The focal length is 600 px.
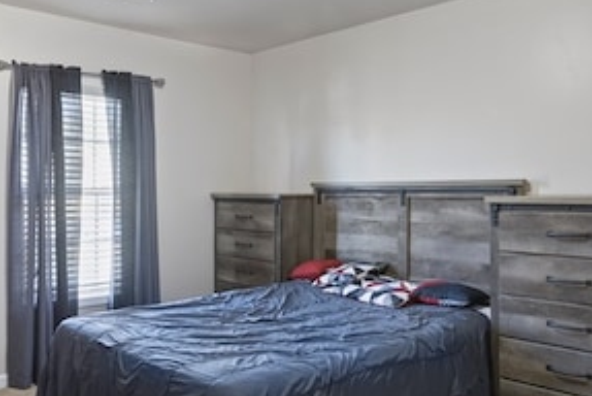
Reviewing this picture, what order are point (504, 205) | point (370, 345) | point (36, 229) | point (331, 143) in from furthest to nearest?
point (331, 143)
point (36, 229)
point (504, 205)
point (370, 345)

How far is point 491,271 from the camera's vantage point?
3.16 meters

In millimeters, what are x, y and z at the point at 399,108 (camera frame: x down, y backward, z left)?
(-604, -4097, -674)

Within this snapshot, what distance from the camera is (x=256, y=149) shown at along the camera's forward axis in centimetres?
512

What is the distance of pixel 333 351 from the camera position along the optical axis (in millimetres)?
2450

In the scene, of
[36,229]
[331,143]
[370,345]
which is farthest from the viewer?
[331,143]

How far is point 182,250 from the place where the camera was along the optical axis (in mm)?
4613

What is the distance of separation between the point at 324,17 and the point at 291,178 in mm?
1303

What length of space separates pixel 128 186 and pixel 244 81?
1.51m

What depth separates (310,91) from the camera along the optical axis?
15.3 feet

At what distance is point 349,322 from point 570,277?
1039 mm

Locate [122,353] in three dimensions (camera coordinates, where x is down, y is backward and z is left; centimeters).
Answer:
(66, -248, 74)

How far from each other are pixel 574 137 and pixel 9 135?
10.8 feet

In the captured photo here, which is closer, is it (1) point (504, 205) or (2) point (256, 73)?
(1) point (504, 205)

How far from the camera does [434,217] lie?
12.4ft

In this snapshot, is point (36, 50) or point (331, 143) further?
point (331, 143)

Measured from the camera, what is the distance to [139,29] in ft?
14.1

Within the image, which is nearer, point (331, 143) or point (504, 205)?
point (504, 205)

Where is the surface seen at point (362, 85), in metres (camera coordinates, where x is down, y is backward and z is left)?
(-0.80, -4.32, -0.45)

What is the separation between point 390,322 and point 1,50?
2.84 metres

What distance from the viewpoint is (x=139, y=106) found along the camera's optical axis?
13.8ft

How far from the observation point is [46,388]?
291 cm

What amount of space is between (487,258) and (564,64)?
1128 millimetres
